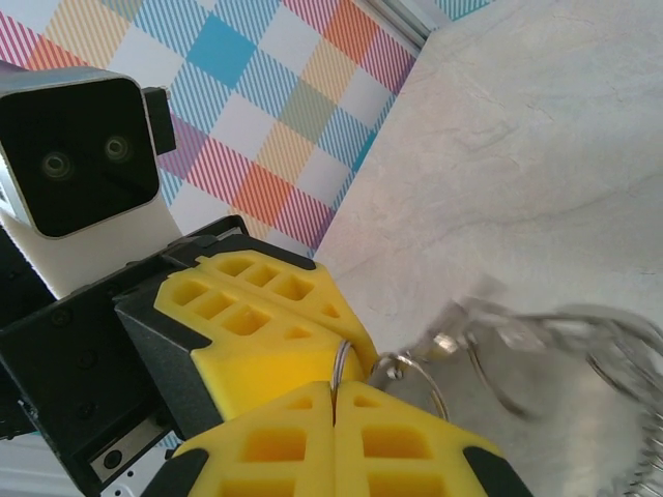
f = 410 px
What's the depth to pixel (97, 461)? 13.1 centimeters
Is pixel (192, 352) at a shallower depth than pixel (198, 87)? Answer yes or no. yes
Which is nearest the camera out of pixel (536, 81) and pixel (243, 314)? pixel (243, 314)
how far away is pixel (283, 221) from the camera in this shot 76.6 centimeters
